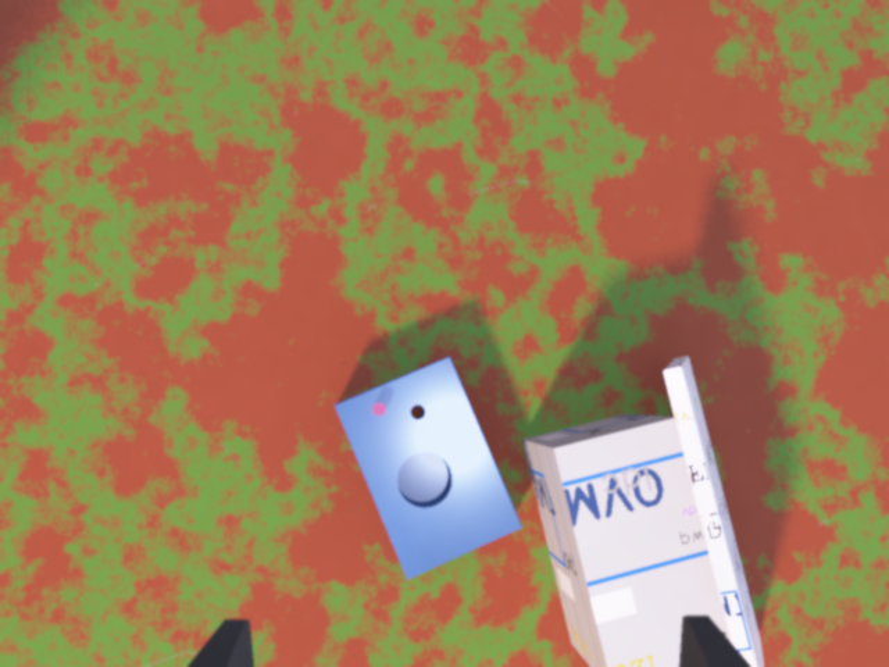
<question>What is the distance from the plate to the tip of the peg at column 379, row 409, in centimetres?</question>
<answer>0.6</answer>
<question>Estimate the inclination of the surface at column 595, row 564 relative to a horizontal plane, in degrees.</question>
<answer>0</answer>
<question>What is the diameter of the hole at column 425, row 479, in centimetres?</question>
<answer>2.3</answer>
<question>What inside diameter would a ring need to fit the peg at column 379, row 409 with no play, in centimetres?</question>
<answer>0.5</answer>
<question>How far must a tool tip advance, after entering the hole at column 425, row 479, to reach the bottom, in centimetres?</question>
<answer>2.0</answer>
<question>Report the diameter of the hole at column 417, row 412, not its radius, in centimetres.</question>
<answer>0.6</answer>
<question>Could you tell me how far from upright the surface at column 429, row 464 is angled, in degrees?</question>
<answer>90</answer>
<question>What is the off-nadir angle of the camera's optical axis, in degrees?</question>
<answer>7</answer>
